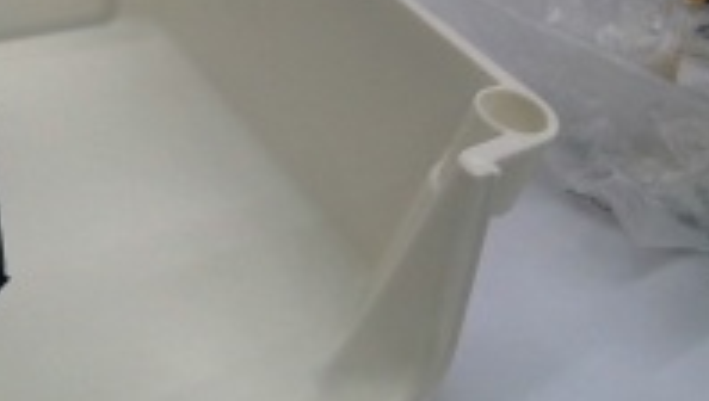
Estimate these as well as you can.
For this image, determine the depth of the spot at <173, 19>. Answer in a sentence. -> It's about 28.3 centimetres away.
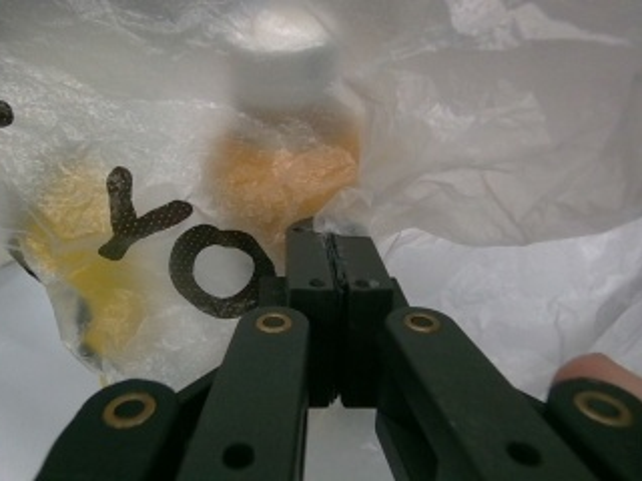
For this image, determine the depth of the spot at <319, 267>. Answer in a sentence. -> It's about 9.3 centimetres away.
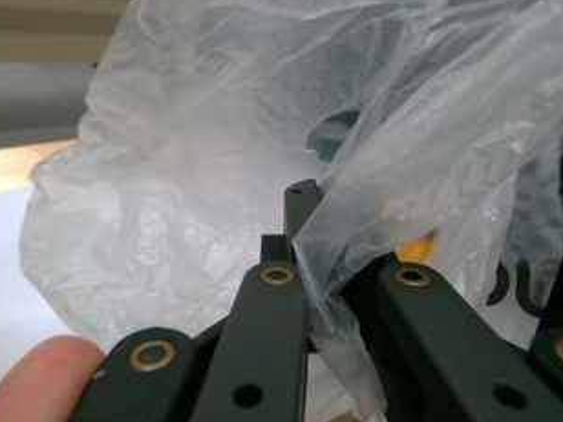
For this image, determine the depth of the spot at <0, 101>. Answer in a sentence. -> It's about 167.4 centimetres away.
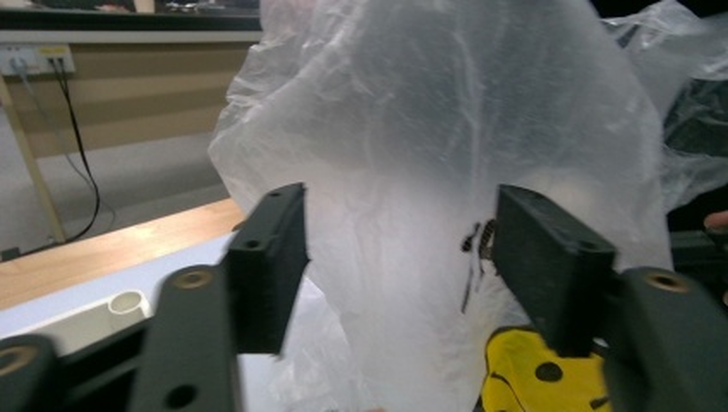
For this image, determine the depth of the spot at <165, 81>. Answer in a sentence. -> It's about 132.5 centimetres away.
